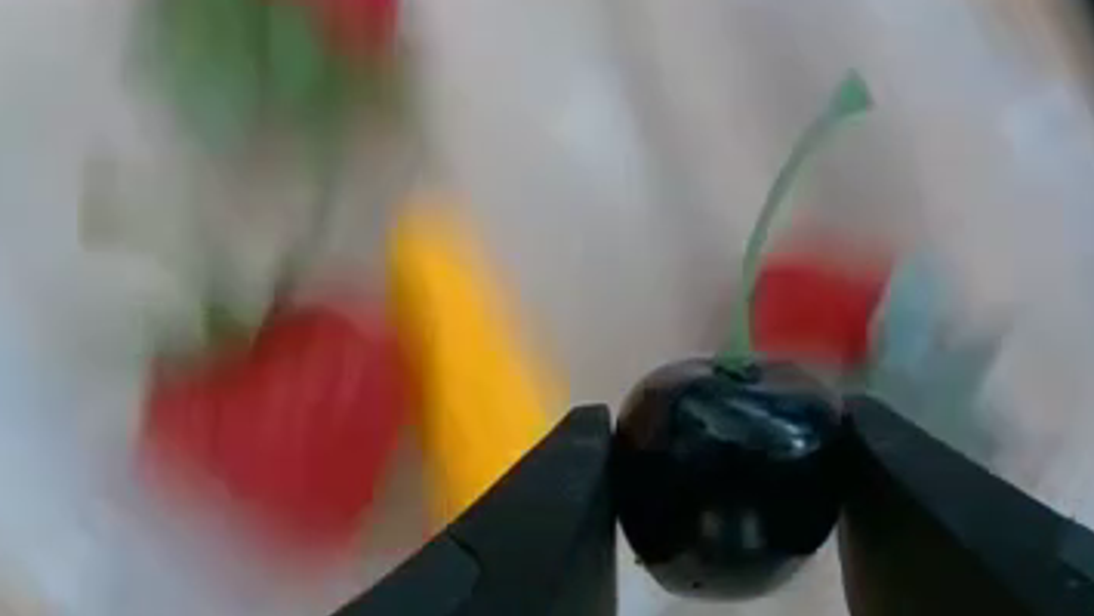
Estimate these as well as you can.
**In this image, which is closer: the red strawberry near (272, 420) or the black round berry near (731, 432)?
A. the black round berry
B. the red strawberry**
A. the black round berry

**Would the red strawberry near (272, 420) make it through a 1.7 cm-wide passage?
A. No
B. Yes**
A. No

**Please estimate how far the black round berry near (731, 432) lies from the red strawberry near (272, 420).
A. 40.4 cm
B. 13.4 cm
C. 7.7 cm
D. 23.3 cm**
C. 7.7 cm

